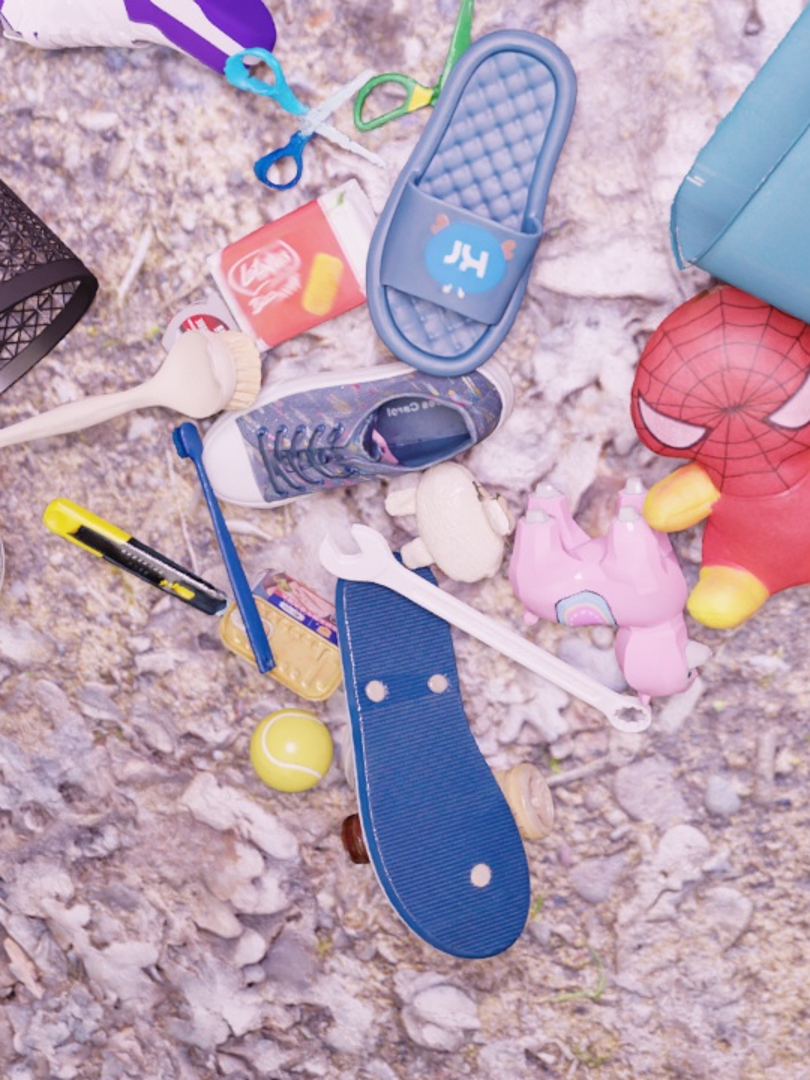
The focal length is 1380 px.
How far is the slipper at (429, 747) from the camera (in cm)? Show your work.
Opposite edges: (352, 580), (478, 957)
True size across the view ≈ 28.6 cm
Size in the image = √((478 − 352)² + (957 − 580)²) = 397 px
Distance = focal length × true size ÷ size in the image = 1380 × 28.6 ÷ 397 = 99.4 cm
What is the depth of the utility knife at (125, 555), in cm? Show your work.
Opposite edges: (46, 508), (228, 607)
True size across the view ≈ 16.3 cm
Size in the image = √((228 − 46)² + (607 − 508)²) = 207 px
Distance = focal length × true size ÷ size in the image = 1380 × 16.3 ÷ 207 = 108.7 cm
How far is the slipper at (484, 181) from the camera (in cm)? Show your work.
Opposite edges: (511, 30), (421, 371)
True size across the view ≈ 21.8 cm
Size in the image = √((511 − 421)² + (371 − 30)²) = 353 px
Distance = focal length × true size ÷ size in the image = 1380 × 21.8 ÷ 353 = 85.2 cm
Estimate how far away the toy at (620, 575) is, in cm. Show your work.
Opposite edges: (552, 486), (646, 700)
True size across the view ≈ 15.8 cm
Size in the image = √((646 − 552)² + (700 − 486)²) = 234 px
Distance = focal length × true size ÷ size in the image = 1380 × 15.8 ÷ 234 = 93.2 cm
